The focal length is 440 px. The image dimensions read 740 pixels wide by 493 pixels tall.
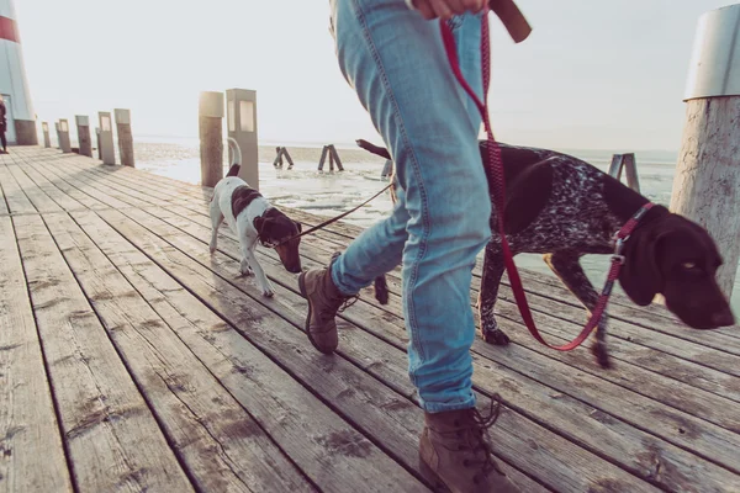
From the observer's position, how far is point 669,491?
123 cm

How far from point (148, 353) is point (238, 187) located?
5.48 feet

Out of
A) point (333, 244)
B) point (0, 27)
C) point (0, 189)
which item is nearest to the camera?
point (333, 244)

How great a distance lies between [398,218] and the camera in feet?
5.14

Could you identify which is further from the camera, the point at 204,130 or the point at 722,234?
the point at 204,130

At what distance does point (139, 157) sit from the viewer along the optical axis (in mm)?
22484

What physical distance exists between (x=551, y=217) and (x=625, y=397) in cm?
78

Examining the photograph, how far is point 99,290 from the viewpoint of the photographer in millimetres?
2617

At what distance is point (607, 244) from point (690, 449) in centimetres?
86

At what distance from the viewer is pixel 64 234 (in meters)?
4.04

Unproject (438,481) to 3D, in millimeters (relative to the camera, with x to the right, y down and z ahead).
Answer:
(188, 645, 1201)

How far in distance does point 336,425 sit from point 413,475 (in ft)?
1.05

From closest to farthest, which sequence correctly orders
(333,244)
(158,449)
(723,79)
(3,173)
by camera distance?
1. (158,449)
2. (723,79)
3. (333,244)
4. (3,173)

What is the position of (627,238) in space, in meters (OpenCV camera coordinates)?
(1.01, -0.03, 1.72)

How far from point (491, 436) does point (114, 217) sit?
4.91m

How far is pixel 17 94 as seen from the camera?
19000 millimetres

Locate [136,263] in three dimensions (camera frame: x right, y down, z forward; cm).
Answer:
(-171, 12, 320)

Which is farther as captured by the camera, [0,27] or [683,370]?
[0,27]

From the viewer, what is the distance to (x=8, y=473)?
1.19 meters

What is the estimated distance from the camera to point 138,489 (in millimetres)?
1156

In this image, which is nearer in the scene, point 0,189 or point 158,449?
point 158,449

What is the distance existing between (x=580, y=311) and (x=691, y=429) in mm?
1067

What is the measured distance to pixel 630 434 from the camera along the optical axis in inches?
57.7
